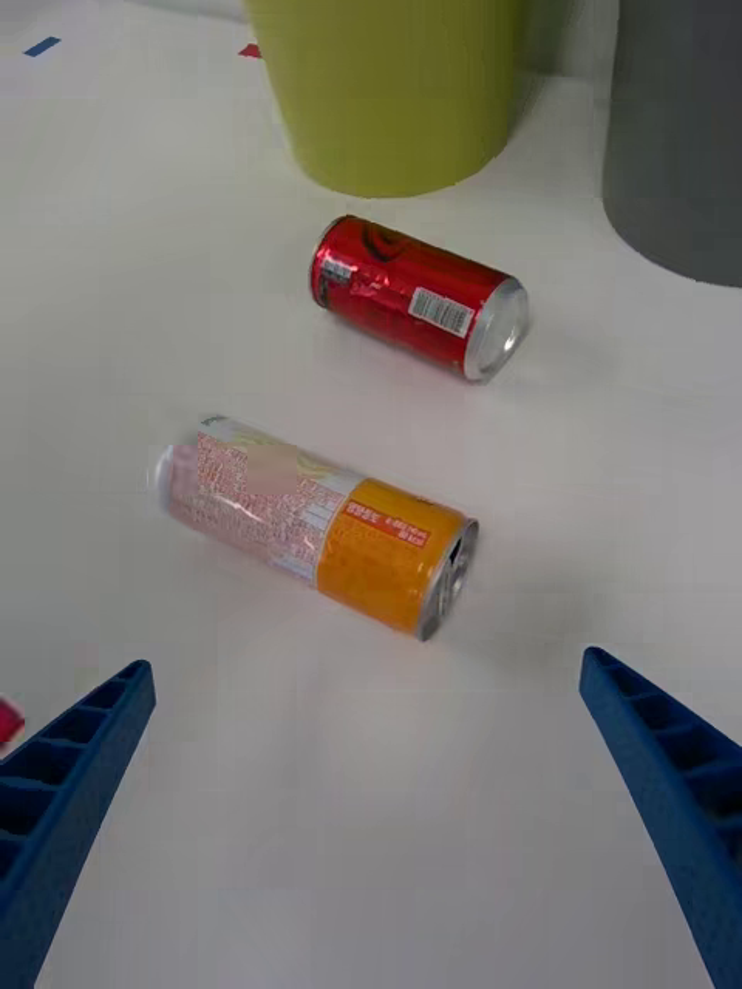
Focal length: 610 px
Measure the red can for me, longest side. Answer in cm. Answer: 11.3 centimeters.
